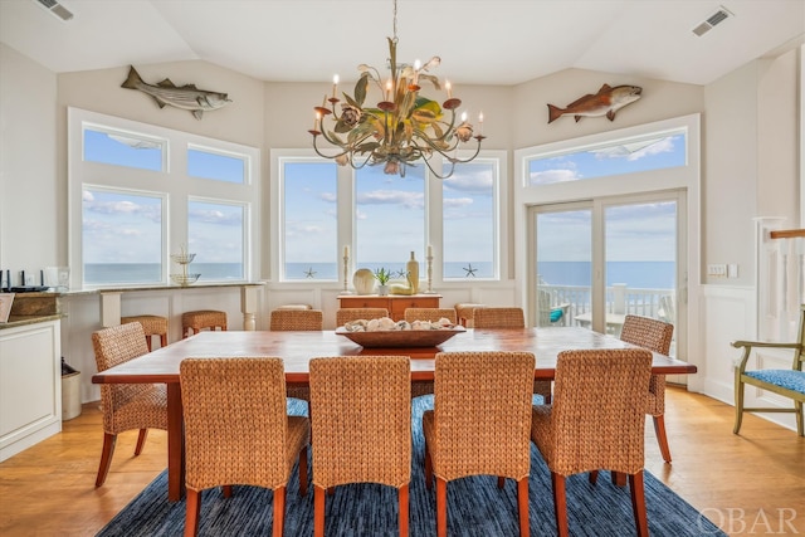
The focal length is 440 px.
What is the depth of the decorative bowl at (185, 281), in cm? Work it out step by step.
Opposite edges: (170, 278), (199, 278)
Physical size: about 30.9 cm
Size in the image = 199 - 170 = 29 px
Distance from the camera = focal length * physical size / size in the image = 440 * 30.9 / 29 = 468.8 cm
